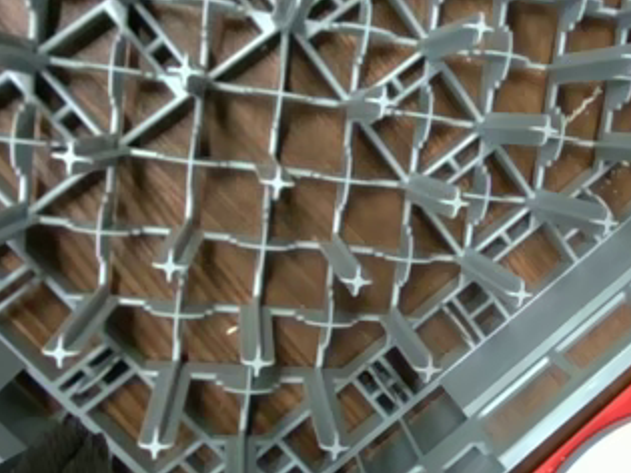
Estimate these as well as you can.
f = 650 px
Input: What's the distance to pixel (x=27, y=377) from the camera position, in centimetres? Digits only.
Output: 35.2
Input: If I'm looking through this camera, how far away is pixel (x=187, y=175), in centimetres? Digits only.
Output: 34.0
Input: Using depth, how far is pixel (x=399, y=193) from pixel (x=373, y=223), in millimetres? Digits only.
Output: 22
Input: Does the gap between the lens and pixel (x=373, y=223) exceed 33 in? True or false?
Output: false
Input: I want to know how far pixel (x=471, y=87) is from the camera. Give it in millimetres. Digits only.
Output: 343
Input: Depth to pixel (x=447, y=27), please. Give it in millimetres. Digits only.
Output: 314
